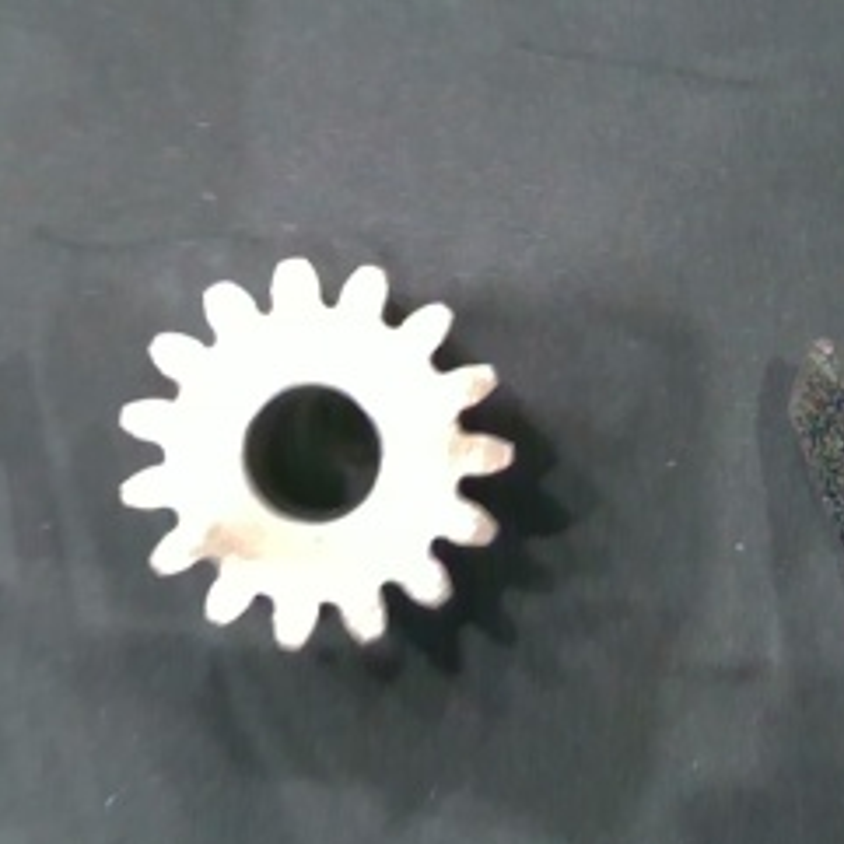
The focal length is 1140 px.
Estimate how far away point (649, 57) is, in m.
0.14
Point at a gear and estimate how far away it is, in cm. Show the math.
Pixel: (299, 558)
Endpoints: (315, 274), (315, 621)
Span in pixels = 621 - 274 = 347 px
Physical span: about 3.7 cm
Depth = focal length * physical span / span in pixels = 1140 * 3.7 / 347 = 12.2 cm
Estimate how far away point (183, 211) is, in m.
0.15
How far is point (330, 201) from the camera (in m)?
0.15
